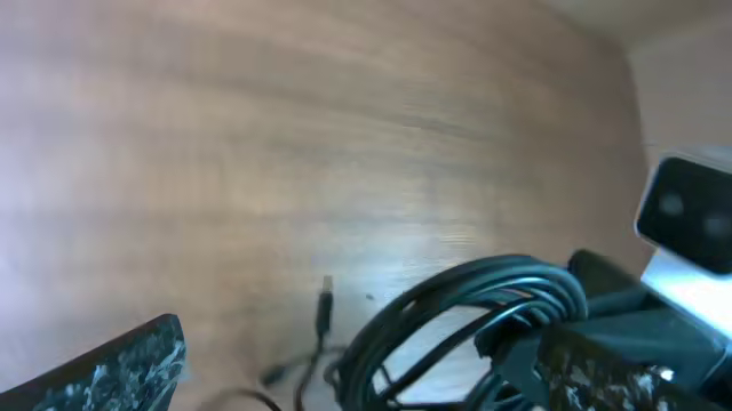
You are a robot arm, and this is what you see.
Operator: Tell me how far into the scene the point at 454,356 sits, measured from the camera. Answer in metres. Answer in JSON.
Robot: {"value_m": 0.366}
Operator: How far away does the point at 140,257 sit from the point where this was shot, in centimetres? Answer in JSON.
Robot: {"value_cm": 23.7}
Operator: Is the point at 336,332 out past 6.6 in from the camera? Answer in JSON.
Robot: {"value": true}
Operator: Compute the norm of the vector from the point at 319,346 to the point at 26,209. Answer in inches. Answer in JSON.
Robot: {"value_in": 8.2}
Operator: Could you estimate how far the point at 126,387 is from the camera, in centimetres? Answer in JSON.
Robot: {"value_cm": 7.4}
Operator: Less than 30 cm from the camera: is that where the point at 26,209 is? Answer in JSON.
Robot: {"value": true}
